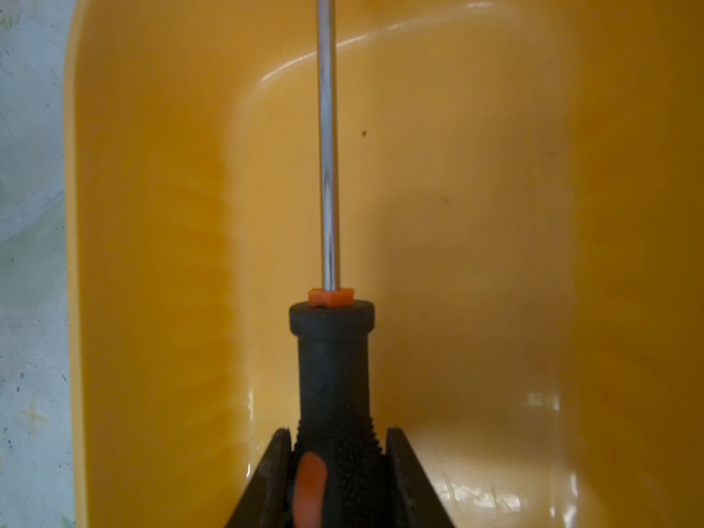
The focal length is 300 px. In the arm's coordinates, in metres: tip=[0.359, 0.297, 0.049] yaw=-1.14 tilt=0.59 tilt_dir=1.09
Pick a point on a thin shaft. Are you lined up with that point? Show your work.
Thin shaft: at (328, 207)
Spot straight below the gripper: (368, 398)
Error right in the image ≈ 0.001 m
Error up in the image ≈ 0.067 m
Image right, in the arm's axes = (cos(yaw), sin(yaw)) = (cos(-1.14), sin(-1.14)) = (0.418, -0.909)
Image up, in the arm's axes = (-sin(yaw), cos(yaw)) = (0.909, 0.418)
Move = error right × image right + error up × image up = 0.001 × (0.418, -0.909) + 0.067 × (0.909, 0.418) = (0.061, 0.027) m
Target = tip + move = (0.359, 0.297) + (0.061, 0.027) = (0.420, 0.324) m
Distance to move = √(0.061² + 0.027²) = 0.067 m
Lined up (within 0.02 m)? 0.067 ≥ 0.02, so no
